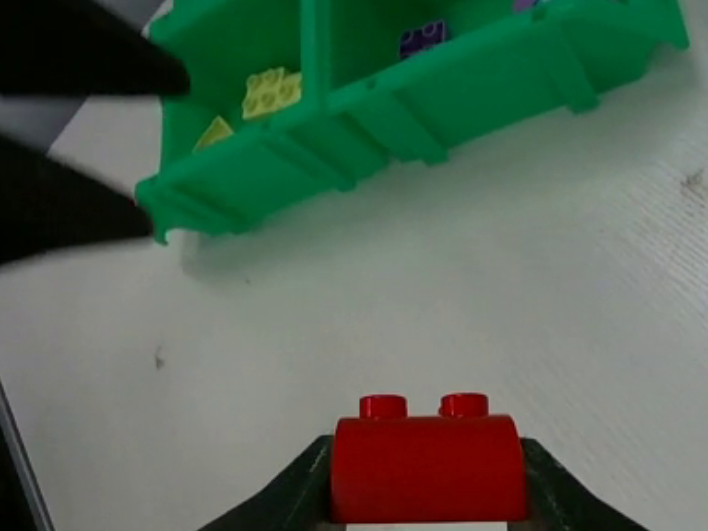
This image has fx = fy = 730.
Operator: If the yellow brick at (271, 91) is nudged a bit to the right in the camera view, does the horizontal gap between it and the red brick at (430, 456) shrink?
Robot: yes
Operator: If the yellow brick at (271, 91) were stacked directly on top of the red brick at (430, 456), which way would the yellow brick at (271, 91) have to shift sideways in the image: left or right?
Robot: right
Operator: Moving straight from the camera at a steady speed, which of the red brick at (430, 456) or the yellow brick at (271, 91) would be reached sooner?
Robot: the red brick
